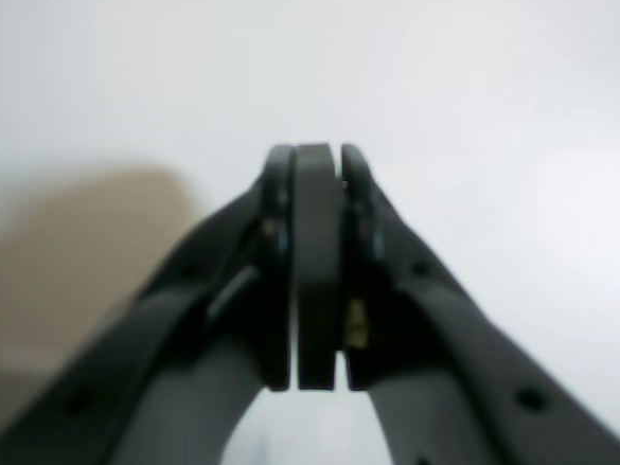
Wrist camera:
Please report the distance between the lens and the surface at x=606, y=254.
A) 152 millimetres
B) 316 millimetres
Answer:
A) 152 millimetres
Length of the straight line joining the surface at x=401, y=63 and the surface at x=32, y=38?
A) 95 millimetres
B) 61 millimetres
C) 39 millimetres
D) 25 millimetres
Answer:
A) 95 millimetres
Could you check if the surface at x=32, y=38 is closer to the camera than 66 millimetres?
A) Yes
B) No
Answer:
B) No
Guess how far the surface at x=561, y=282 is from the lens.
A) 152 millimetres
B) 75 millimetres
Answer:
A) 152 millimetres
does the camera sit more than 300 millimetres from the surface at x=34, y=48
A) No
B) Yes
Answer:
A) No
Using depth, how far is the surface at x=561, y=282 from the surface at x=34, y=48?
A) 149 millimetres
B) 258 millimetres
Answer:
A) 149 millimetres
